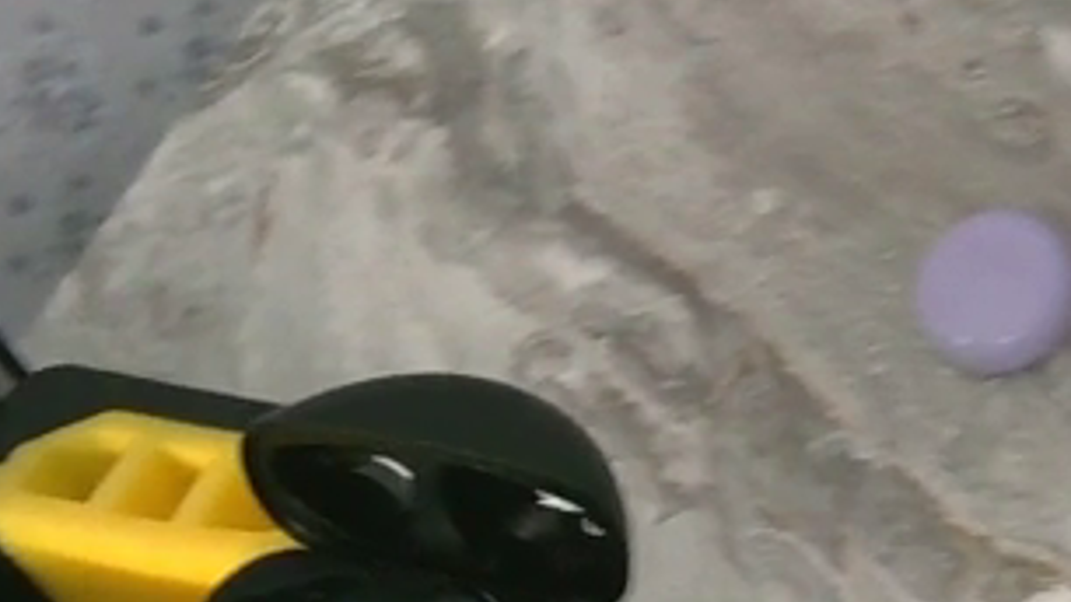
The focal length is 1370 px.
the lilac round disc distance from lens: 394 mm
breadth of the case lid located at column 460, row 477: 20 mm
the case lid located at column 460, row 477 depth (from camera): 139 mm
